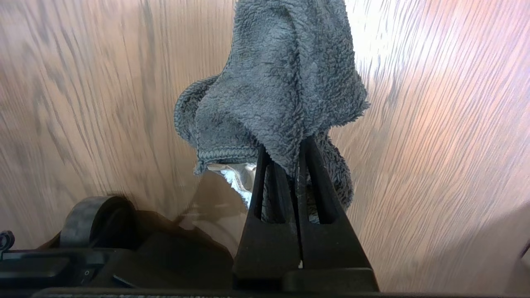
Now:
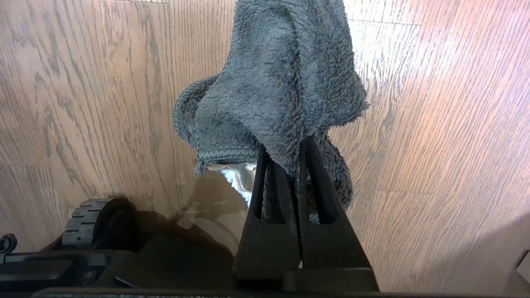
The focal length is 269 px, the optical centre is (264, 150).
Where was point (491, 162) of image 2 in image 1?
[498, 143]
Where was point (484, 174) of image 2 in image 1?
[491, 156]
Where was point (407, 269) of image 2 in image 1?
[409, 257]
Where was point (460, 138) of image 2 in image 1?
[467, 117]
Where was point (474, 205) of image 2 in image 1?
[479, 189]
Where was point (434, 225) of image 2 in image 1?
[437, 210]
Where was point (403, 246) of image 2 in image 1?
[405, 233]
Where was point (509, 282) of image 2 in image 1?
[514, 271]
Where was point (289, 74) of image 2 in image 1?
moved
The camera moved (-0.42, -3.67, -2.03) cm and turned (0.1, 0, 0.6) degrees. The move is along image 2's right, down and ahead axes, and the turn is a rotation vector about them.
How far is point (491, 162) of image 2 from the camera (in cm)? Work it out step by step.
In image 1: (498, 143)
Lens distortion: small
Corrected for the turn = (498, 143) rotated by (-0.1, 0, -0.6) degrees = (498, 141)
Parallax in y = 141 - 162 = -21 px
Pixels from centre = 141 - 150 = -9 px
Depth = (focal length · move down - pixels from centre · move ahead) / parallax = (269 · (-3.67) - (-9) · (-2.03)) / (-21) = (-987.23 - 18.27) / (-21) = -1005.5 / (-21) = 47.9 cm
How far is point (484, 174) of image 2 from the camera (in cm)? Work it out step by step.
In image 1: (491, 156)
Lens distortion: small
Corrected for the turn = (491, 156) rotated by (-0.1, 0, -0.6) degrees = (491, 154)
Parallax in y = 154 - 174 = -20 px
Pixels from centre = 154 - 150 = 4 px
Depth = (focal length · move down - pixels from centre · move ahead) / parallax = (269 · (-3.67) - 4 · (-2.03)) / (-20) = (-987.23 - (-8.12)) / (-20) = -979.11 / (-20) = 49.0 cm
